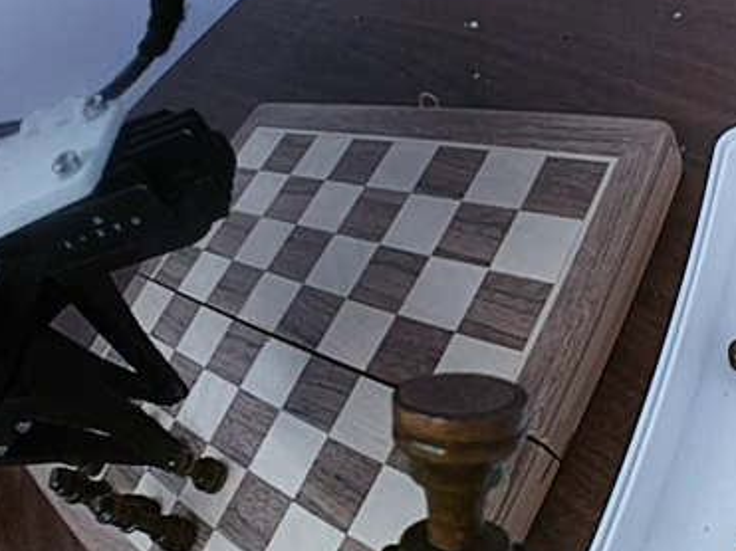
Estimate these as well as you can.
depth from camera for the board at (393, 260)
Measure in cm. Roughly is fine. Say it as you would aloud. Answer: thirty centimetres
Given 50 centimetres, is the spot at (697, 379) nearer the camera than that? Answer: yes
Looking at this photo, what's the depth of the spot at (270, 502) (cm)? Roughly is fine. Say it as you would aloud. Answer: twenty-six centimetres
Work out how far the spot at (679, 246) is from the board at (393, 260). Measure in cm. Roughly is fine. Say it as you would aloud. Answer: twelve centimetres
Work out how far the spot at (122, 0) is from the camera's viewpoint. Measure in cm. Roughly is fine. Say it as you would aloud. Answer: sixty-five centimetres
